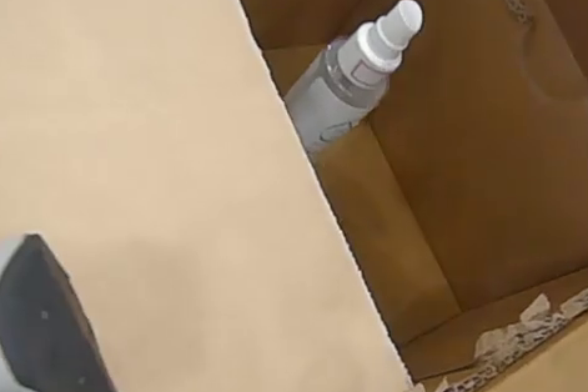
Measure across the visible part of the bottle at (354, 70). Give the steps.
Actual size: about 3.7 cm
Opposite edges: (329, 43), (381, 99)
Size in pixels = sqrt((381 - 329)^2 + (99 - 43)^2) = 76 px
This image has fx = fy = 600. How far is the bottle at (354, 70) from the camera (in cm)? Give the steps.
Distance = focal length * actual size / size in pixels = 600 * 3.7 / 76 = 29.2 cm
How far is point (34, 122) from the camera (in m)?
0.148
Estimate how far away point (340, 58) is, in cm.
28.5
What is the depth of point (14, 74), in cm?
14.8
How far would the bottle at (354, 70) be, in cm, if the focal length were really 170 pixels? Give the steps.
Distance = focal length * actual size / size in pixels = 170 * 3.7 / 76 = 8.3 cm
